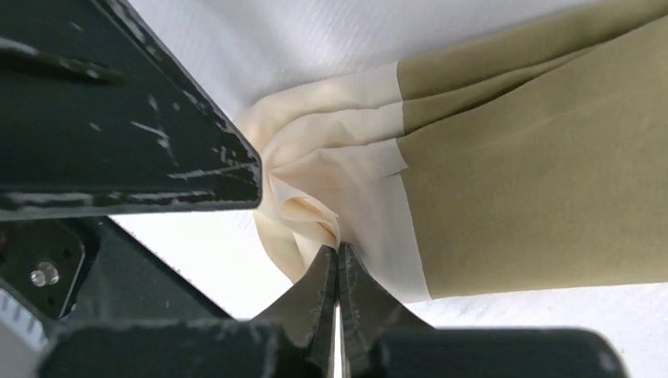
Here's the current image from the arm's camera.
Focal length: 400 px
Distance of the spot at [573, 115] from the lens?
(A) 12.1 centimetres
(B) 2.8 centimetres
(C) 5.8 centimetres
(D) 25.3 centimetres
A
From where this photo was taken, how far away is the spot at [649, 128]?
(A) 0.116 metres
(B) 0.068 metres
A
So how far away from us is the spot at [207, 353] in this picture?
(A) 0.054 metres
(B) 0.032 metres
B
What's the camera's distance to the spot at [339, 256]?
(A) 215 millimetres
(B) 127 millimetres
B
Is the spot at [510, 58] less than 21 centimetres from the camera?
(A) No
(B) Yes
B
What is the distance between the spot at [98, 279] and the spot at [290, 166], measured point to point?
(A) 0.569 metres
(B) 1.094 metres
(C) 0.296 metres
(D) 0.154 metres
D
